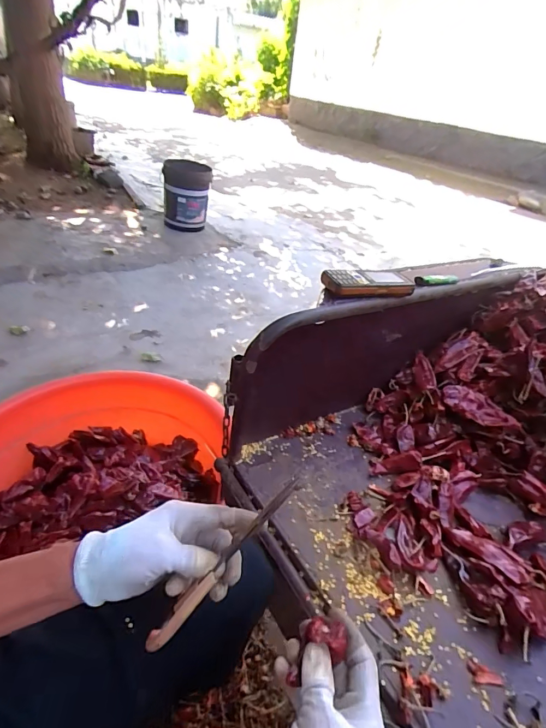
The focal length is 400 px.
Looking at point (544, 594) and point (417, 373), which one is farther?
point (417, 373)

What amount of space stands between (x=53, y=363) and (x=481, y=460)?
1.316 metres

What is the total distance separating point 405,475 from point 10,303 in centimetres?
165.4

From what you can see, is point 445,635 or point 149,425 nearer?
point 445,635

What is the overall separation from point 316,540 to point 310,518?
0.101 ft

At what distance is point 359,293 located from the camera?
55.9 cm

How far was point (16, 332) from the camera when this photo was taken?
1461 millimetres

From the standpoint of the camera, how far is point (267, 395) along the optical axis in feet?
1.851

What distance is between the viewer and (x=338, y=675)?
1.101 feet

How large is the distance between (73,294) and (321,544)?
1.622 meters

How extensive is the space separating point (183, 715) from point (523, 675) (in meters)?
0.528

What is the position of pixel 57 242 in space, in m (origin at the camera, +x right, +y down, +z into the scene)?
(-1.066, -0.604, 1.996)

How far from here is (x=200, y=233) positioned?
2.538 m

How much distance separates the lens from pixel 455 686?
39.0 cm

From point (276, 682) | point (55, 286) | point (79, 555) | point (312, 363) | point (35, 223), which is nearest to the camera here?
point (79, 555)

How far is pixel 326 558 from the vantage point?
18.92 inches

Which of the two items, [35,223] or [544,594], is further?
[35,223]

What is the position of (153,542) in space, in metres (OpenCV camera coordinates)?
(-0.104, 0.156, 0.351)

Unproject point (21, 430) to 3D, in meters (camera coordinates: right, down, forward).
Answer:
(-0.585, 0.154, 0.938)

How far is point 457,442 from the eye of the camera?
63.1 centimetres

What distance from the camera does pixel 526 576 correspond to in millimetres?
458

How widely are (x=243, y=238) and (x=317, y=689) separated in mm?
2482

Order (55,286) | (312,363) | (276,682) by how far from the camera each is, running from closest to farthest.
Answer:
1. (312,363)
2. (276,682)
3. (55,286)
